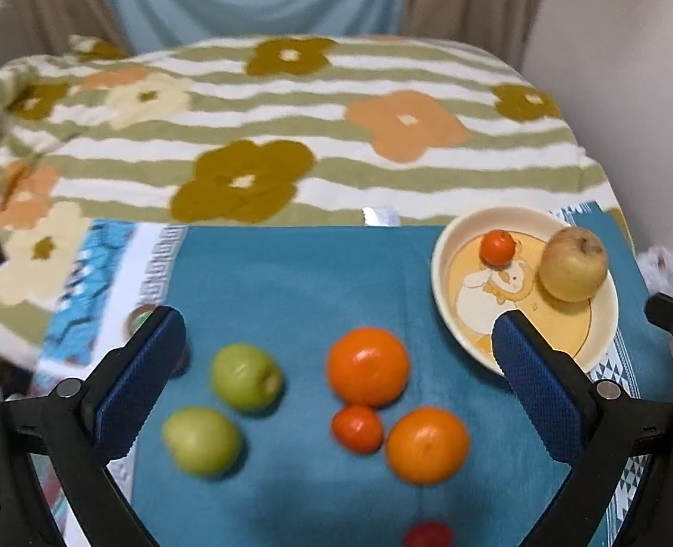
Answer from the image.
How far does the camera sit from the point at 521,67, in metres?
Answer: around 1.173 m
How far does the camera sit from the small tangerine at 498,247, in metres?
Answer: around 0.329 m
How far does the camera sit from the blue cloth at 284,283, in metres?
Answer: around 0.346 m
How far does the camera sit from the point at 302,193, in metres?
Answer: around 0.648 m
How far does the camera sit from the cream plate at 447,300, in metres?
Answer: around 0.312 m
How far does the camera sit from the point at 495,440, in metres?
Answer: around 0.259 m
